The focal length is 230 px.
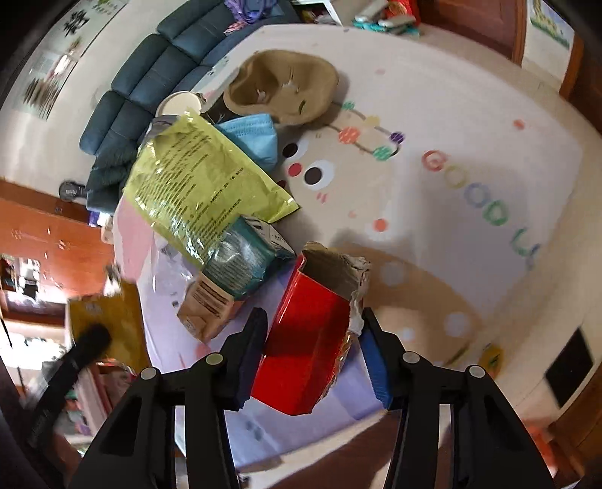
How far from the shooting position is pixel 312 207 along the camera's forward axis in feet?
0.77

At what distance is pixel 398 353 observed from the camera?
0.08 meters

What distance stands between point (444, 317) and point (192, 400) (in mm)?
182

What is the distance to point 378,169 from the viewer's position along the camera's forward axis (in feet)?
0.68

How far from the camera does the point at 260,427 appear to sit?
0.24 metres

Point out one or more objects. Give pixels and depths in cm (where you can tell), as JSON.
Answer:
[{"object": "blue face mask", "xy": [252, 135], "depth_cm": 20.2}, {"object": "torn red carton", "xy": [308, 331], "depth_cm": 10.9}, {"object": "small brown box", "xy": [207, 305]}, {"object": "brown paper pulp tray", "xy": [282, 87]}, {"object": "big yellow-green bag", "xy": [195, 184]}, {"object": "teal packet", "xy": [240, 260], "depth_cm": 18.3}]

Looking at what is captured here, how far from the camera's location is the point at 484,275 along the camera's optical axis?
0.15 meters

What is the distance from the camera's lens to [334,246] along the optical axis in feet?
0.71

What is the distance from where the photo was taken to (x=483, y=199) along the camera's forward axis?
0.16m

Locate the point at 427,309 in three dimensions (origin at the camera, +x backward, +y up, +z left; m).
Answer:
(-0.170, -0.044, -0.096)

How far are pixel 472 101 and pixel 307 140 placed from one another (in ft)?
0.68

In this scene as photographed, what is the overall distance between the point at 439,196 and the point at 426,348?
132 mm

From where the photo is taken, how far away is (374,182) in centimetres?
20.8

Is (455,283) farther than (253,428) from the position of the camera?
No

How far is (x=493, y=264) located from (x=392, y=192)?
0.369ft

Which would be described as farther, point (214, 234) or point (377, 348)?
point (214, 234)

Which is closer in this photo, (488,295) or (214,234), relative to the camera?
(488,295)

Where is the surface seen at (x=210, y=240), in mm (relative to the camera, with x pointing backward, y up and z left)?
(-209, 16, 97)
